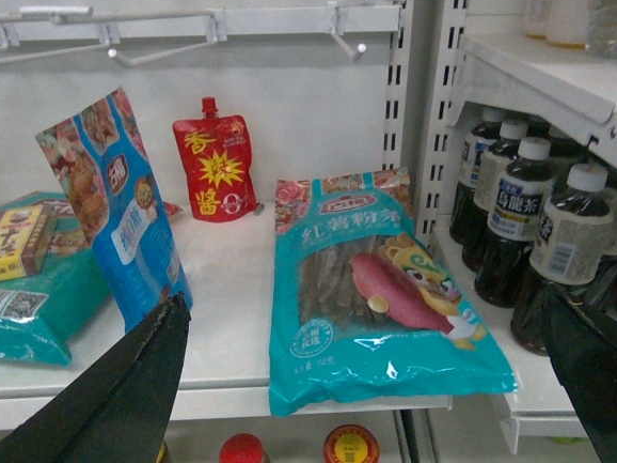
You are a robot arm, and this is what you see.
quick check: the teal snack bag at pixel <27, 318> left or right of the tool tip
Left.
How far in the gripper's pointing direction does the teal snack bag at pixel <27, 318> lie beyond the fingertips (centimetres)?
Around 20.7 centimetres.
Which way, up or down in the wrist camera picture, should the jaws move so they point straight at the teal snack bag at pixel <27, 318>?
Down.
